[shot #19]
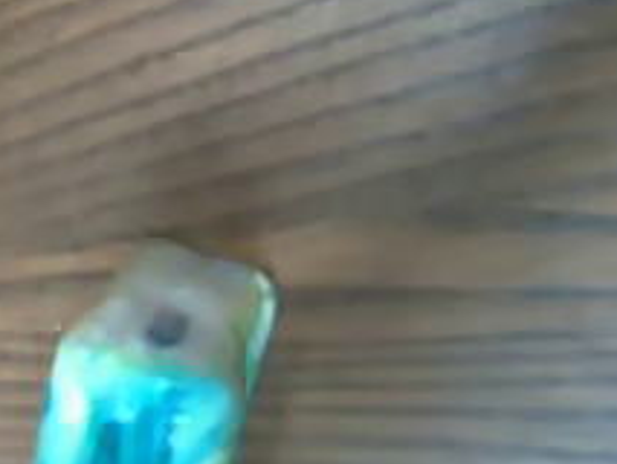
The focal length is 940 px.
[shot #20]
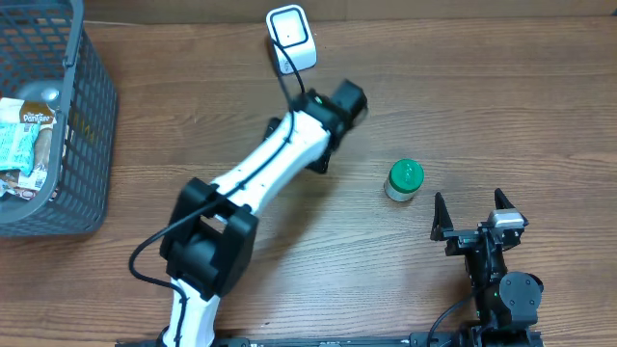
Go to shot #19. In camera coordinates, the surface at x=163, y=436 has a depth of 141 mm.
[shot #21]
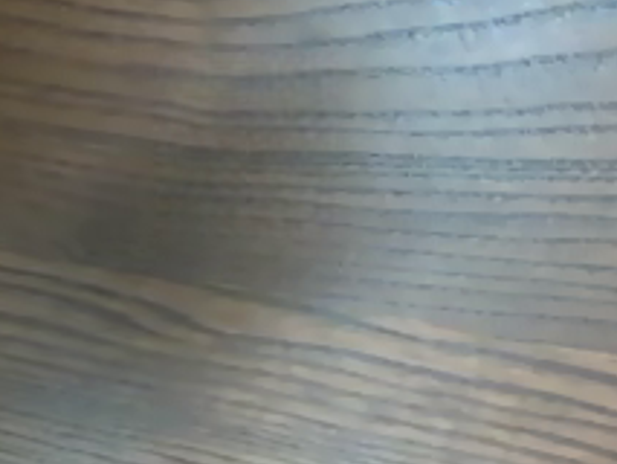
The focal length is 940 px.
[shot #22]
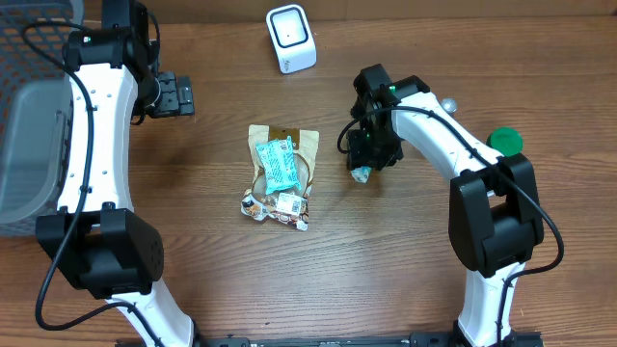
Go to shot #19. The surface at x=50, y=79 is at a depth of 185 mm.
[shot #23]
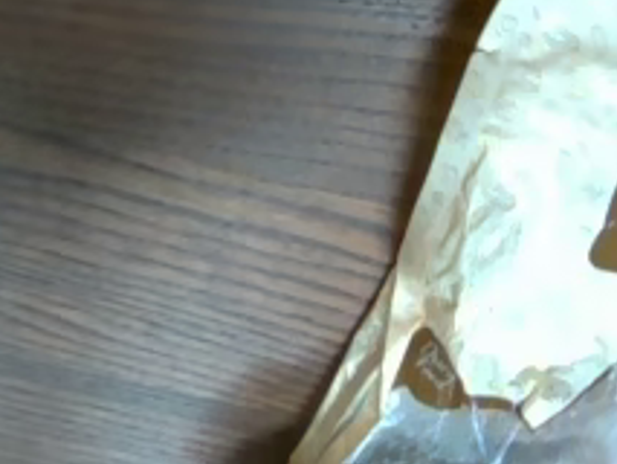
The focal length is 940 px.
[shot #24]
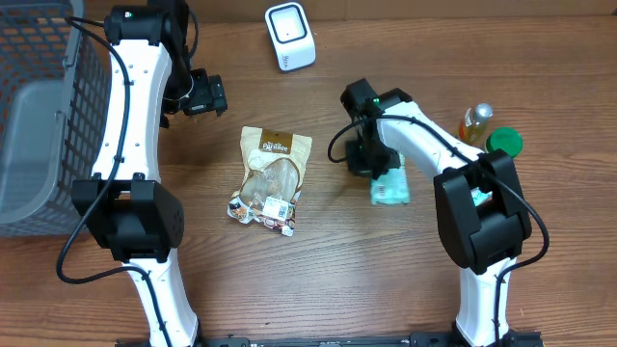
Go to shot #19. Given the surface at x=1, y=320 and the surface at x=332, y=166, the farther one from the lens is the surface at x=1, y=320.
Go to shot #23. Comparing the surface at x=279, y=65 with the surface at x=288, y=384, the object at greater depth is the surface at x=288, y=384.
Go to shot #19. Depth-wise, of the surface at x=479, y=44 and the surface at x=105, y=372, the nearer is the surface at x=105, y=372.
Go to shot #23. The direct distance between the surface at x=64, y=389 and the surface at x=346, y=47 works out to 131 mm.
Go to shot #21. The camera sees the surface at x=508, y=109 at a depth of 275 mm.
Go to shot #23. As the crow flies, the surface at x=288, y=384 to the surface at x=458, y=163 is 87 mm.
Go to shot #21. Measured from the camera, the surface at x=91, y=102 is 266 mm away.
